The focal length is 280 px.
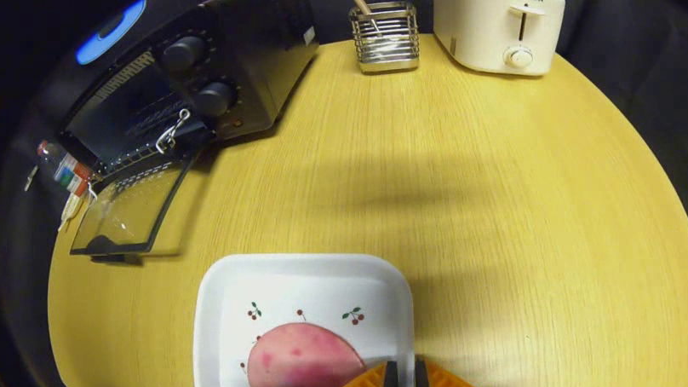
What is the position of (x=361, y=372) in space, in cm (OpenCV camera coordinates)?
(0.4, 11.2, 12.5)

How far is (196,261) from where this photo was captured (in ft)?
0.70

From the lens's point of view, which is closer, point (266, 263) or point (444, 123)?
point (266, 263)

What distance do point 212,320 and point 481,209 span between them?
0.21 m

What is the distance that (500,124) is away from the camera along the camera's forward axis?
22.5cm

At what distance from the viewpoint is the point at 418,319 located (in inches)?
5.60

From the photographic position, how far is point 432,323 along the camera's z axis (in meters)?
0.14

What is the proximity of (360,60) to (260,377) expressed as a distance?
0.36 metres

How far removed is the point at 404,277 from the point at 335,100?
22.6 cm

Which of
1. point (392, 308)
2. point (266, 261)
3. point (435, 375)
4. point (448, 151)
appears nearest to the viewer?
point (435, 375)

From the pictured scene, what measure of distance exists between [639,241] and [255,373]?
12.31 inches

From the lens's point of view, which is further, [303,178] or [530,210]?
[303,178]

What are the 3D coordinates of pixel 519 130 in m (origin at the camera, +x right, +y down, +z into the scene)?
(0.155, -0.076, 0.217)

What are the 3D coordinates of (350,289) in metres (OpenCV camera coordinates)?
(0.002, 0.067, 0.162)

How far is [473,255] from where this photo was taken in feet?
0.52

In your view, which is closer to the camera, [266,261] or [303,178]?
[266,261]

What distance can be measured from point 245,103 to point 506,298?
265 mm

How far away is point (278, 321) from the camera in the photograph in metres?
0.16

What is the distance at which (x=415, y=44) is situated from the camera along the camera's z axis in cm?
28.3

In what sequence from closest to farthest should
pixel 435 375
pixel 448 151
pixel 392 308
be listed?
pixel 435 375 < pixel 392 308 < pixel 448 151

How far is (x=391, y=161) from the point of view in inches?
8.73

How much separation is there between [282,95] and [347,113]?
0.235 ft

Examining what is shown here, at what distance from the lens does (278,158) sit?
0.26 meters
